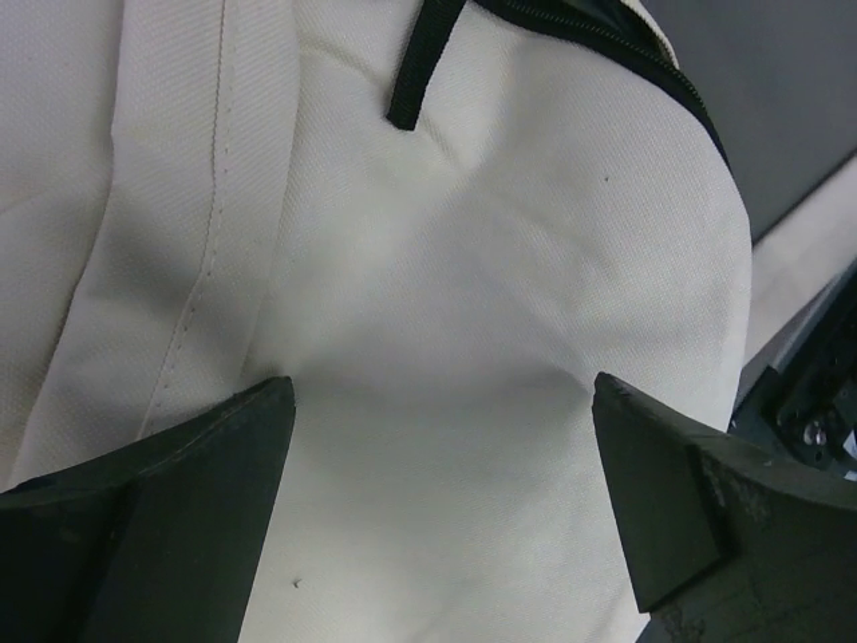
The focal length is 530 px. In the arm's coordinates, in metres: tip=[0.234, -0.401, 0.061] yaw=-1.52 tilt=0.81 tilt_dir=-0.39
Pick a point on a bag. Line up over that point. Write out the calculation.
Bag: pixel (221, 221)
Going straight down, the gripper lands at: (433, 386)
Error right in the image ~ -0.055 m
Error up in the image ~ 0.047 m
Image right, in the arm's axes = (cos(yaw), sin(yaw)) = (cos(-1.52), sin(-1.52)) = (0.051, -0.999)
Image up, in the arm's axes = (-sin(yaw), cos(yaw)) = (0.999, 0.051)
Move = error right * image right + error up * image up = -0.055 * (0.051, -0.999) + 0.047 * (0.999, 0.051) = (0.044, 0.057) m
Target = tip + move = (0.234, -0.401) + (0.044, 0.057) = (0.278, -0.344) m
Distance to move = sqrt(0.044**2 + 0.057**2) = 0.072 m
Lined up before the move (within 0.02 m)? 0.072 >= 0.02, so no
